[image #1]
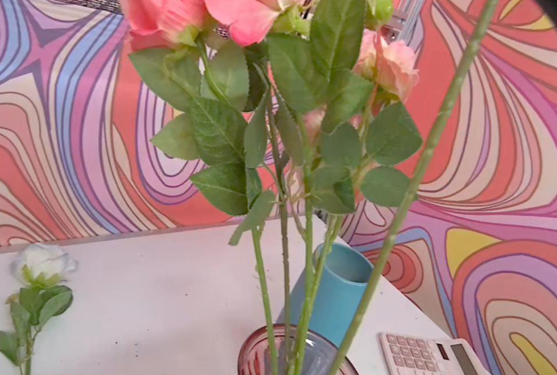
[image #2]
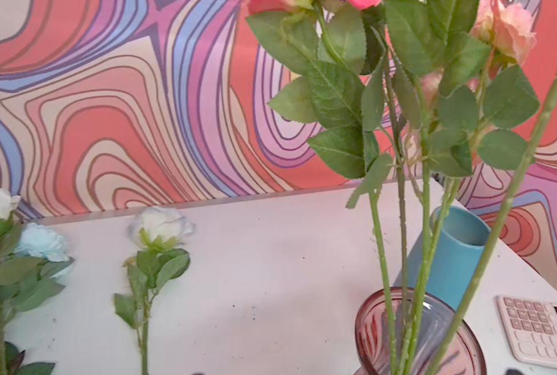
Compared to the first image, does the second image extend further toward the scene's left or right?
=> Left
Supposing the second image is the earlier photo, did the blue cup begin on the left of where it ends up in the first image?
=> No
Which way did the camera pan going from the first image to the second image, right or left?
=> Left
